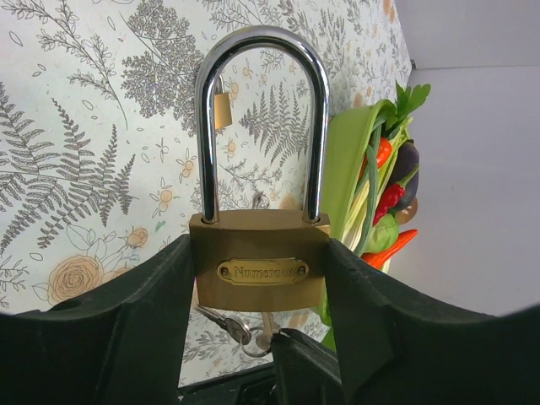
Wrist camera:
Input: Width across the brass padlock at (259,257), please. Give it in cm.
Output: The breadth of the brass padlock at (259,257) is about 4.6cm.
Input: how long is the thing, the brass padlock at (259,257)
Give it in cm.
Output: The object referred to as the brass padlock at (259,257) is roughly 11.2cm long.
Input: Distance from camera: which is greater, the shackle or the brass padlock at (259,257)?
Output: When the shackle and the brass padlock at (259,257) are compared by camera distance, the farther is the brass padlock.
